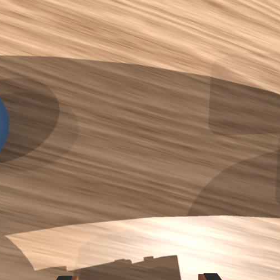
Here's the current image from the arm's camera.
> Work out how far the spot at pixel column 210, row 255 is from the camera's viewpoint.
Approx. 0.140 m
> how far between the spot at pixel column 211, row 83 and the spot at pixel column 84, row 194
Approx. 0.097 m
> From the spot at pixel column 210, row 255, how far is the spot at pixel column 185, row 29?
Approx. 0.131 m
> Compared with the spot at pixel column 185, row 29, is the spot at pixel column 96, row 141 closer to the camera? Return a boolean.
True
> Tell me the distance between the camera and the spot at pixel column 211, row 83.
Approx. 0.164 m
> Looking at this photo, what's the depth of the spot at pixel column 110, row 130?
Approx. 0.143 m
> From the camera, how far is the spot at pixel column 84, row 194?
Approx. 0.133 m
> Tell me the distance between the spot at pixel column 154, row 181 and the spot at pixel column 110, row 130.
Approx. 0.035 m
